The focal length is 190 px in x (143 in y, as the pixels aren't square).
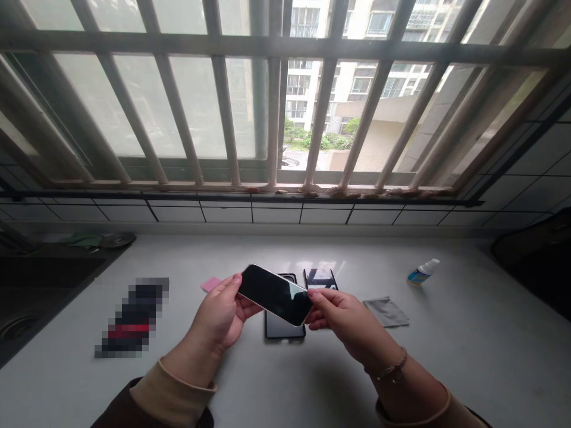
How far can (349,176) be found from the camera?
52.2cm

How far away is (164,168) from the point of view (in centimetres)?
49.8

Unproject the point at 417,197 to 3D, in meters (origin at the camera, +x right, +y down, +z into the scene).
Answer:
(0.380, -0.063, 0.574)

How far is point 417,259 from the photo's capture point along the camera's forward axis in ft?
1.915

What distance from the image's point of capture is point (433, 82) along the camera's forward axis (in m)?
0.385

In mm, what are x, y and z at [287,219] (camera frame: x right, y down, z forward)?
(13, 42, 1100)

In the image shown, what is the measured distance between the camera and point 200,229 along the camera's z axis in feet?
1.967

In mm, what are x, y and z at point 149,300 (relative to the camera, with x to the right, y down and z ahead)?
(-307, 259, 412)

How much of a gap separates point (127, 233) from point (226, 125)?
0.551 m

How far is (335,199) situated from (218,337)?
47.7 centimetres

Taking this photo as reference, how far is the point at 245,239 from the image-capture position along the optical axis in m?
0.611

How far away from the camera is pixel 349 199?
0.564 m

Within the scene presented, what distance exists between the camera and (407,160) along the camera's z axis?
760mm

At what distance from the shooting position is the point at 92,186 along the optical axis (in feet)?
1.639

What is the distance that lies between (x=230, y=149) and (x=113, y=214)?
675 millimetres

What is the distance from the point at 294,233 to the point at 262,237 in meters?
0.105
